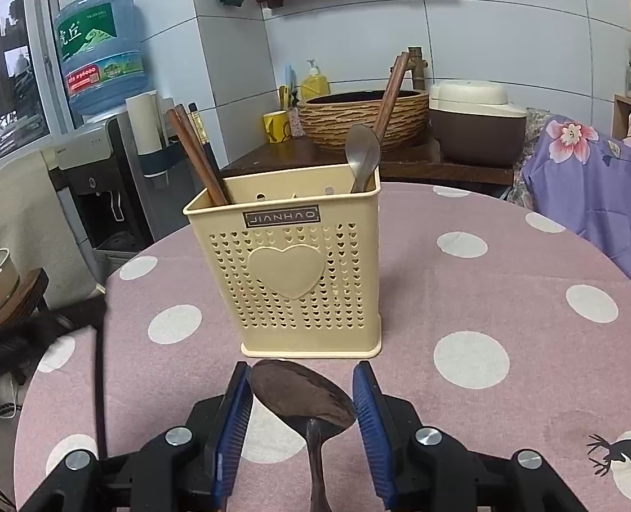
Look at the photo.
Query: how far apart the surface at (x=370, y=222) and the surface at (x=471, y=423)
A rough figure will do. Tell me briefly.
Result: About 7 in, straight-line.
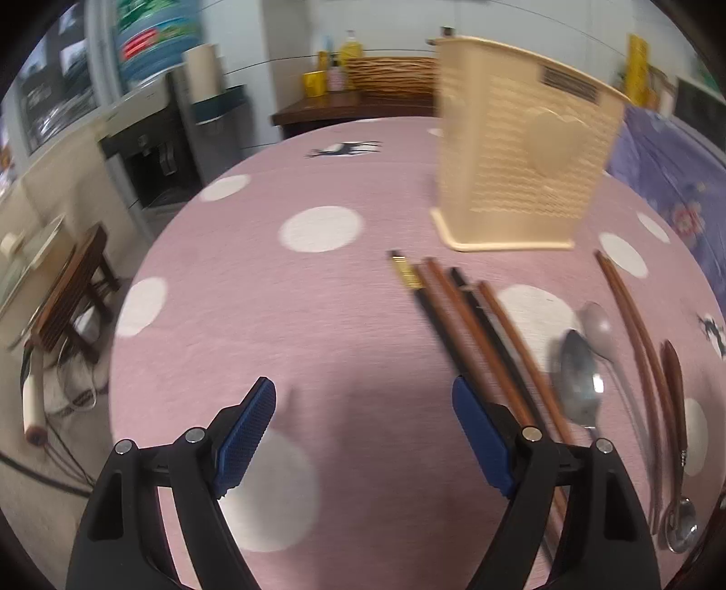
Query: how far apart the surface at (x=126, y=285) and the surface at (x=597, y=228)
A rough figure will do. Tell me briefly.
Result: About 29 in, straight-line.
